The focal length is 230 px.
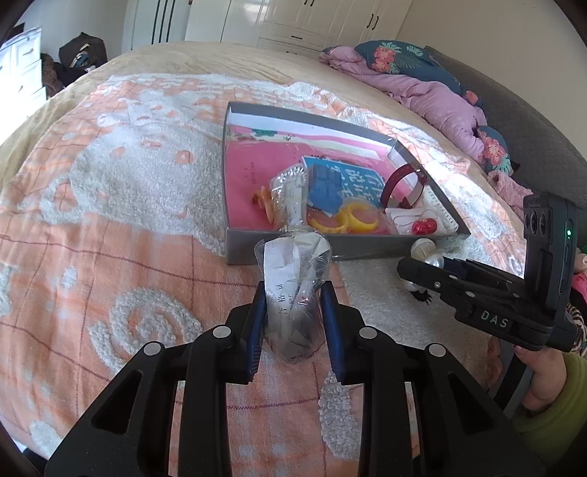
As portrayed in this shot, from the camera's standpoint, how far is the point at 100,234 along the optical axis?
0.438ft

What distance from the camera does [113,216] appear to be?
0.148 metres

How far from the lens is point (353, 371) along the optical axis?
0.062 m

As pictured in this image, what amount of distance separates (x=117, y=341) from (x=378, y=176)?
0.352 metres

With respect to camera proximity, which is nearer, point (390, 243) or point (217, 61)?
point (390, 243)

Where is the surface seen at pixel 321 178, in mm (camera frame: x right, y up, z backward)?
(24, 51, -195)

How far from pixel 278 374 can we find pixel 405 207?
0.798 ft

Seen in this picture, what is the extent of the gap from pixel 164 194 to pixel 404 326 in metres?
0.241

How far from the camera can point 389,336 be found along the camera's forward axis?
2.80 inches

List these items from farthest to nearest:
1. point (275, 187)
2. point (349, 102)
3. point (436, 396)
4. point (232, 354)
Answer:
point (349, 102) > point (275, 187) > point (232, 354) > point (436, 396)

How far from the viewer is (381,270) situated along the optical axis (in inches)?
8.14

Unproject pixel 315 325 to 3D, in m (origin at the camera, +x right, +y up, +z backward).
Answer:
(0.010, -0.041, -0.103)

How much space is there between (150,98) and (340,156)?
34.8cm

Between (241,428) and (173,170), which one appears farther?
(173,170)

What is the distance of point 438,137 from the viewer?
0.796 metres

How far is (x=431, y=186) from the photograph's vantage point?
12.23 inches

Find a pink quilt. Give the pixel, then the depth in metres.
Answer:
[426,91], 0.917 metres

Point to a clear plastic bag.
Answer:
(292,272)

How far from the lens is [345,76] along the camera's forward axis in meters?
1.140

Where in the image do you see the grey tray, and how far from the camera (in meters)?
(369,251), 0.196 meters
